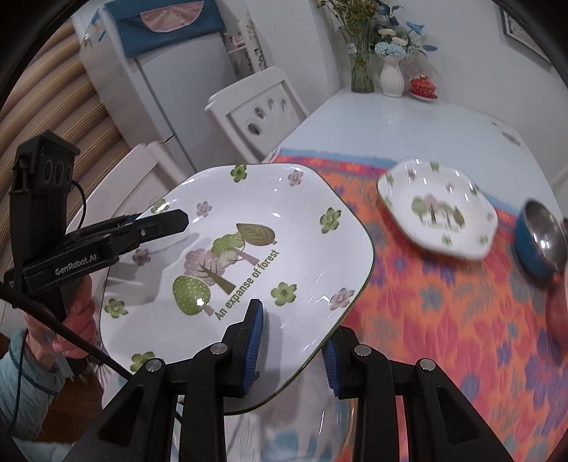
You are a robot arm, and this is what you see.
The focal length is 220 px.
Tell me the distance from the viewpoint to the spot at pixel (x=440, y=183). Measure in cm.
About 28.2 cm from the camera.
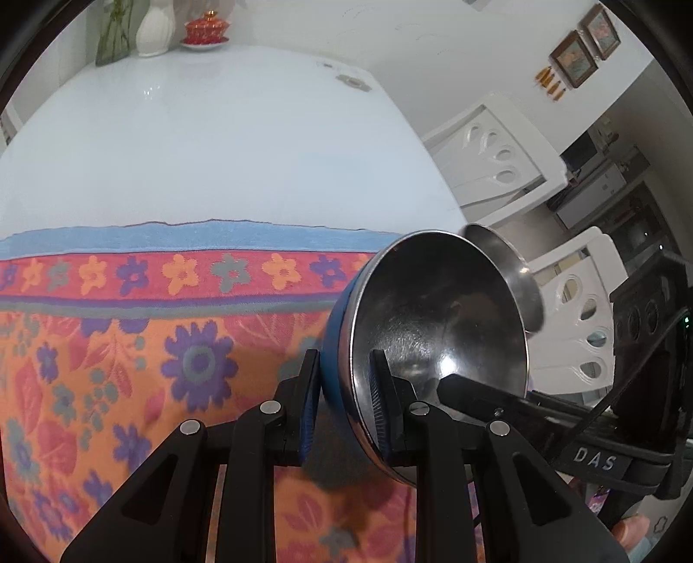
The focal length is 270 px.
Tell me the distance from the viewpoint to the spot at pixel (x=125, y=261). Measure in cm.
About 14.4 cm from the camera.
